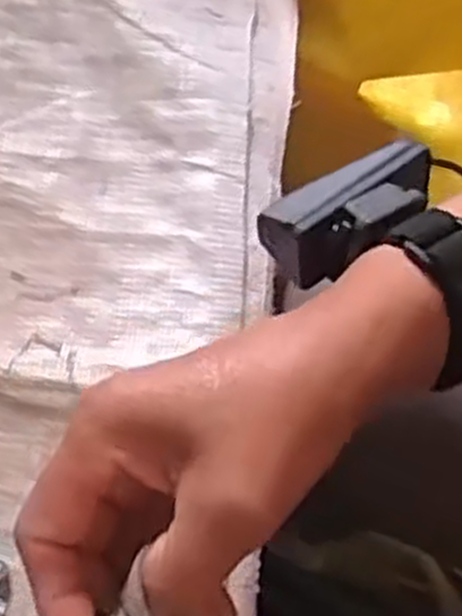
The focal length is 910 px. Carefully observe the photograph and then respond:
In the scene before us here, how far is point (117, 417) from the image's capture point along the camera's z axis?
0.284 m

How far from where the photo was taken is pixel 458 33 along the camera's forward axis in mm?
491

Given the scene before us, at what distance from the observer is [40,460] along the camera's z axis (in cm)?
38.6

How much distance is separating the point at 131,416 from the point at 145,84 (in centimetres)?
22.3

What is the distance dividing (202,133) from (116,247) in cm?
7.2

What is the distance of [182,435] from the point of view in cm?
28.2

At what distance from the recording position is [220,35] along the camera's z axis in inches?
18.32

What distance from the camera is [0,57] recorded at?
0.458 metres

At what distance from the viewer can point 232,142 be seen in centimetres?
44.1

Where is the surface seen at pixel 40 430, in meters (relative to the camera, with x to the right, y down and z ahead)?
(-0.080, 0.050, 0.388)

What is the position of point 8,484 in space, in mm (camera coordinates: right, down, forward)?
(-91, 70, 383)

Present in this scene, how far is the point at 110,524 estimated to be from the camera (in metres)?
0.313

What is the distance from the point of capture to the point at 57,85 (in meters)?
0.455

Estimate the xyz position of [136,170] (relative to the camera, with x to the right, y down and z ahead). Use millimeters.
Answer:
(-46, -68, 439)

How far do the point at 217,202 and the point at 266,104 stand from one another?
0.230ft

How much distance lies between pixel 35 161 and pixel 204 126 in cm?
8.5

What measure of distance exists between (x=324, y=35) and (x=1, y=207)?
9.58 inches
